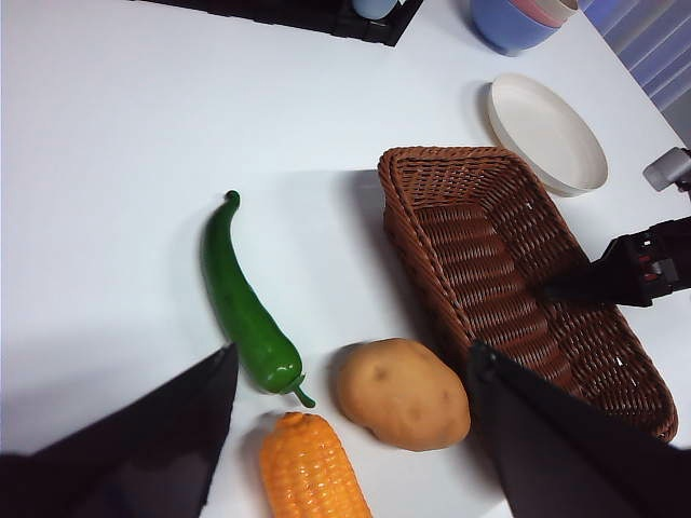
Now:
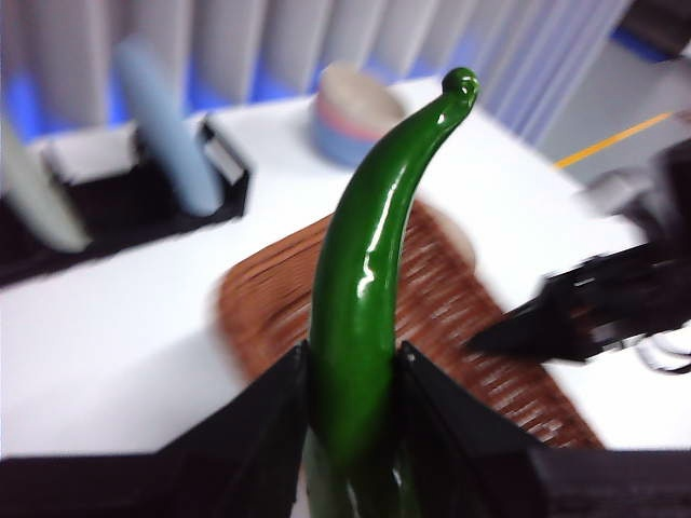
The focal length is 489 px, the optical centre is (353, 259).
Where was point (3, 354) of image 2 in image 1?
[166, 70]
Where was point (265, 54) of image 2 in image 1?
out of view
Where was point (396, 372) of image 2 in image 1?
on the gripper
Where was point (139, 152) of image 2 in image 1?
out of view
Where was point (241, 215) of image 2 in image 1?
[392, 45]
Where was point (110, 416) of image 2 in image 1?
[257, 165]
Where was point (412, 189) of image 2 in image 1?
moved
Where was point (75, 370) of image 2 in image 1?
[230, 113]
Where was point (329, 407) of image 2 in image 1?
moved
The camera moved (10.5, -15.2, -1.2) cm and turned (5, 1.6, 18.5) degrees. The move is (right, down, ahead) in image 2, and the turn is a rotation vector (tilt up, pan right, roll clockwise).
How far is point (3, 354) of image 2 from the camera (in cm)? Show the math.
Same point in image 1: (166, 70)
Lens distortion: small
With the camera's turn undone = (166, 70) rotated by (-5, -1.6, -18.5) degrees = (112, 184)
Disparity in y = 184 - 354 = -170 px
Pixels from centre = 184 - 259 = -75 px
Depth = (focal length * move down - pixels from centre * move ahead) / disparity = (489 * (-15.2) - (-75) * (-1.2)) / (-170) = (-7432.8 - 90) / (-170) = -7522.8 / (-170) = 44.3 cm
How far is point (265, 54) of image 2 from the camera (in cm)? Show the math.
Same point in image 1: out of view, so can't triangulate
Depth by eye ~ 86.6 cm
